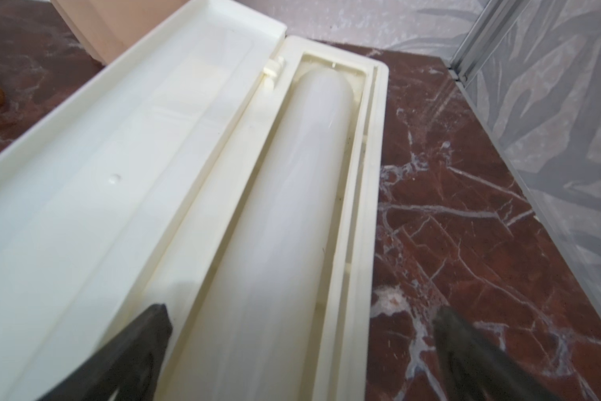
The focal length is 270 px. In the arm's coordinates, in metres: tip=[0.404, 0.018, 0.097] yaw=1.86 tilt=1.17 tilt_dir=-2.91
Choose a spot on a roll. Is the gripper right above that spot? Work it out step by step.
Roll: pixel (287, 213)
Going straight down, the gripper lands at: (293, 327)
Offset right in the picture: about -0.005 m
Offset up in the picture: about 0.045 m
Picture right, in the arm's axes = (cos(yaw), sin(yaw)) = (cos(1.86), sin(1.86)) = (-0.285, 0.958)
Picture up, in the arm's axes = (-sin(yaw), cos(yaw)) = (-0.958, -0.285)
Move = offset right * picture right + offset up * picture up = -0.005 * (-0.285, 0.958) + 0.045 * (-0.958, -0.285) = (-0.042, -0.018) m
Goal = tip + move = (0.404, 0.018) + (-0.042, -0.018) = (0.362, 0.000) m
Length of the move = sqrt((-0.042)^2 + (-0.018)^2) = 0.046 m
Lined up (within 0.02 m)? 0.046 >= 0.02, so no
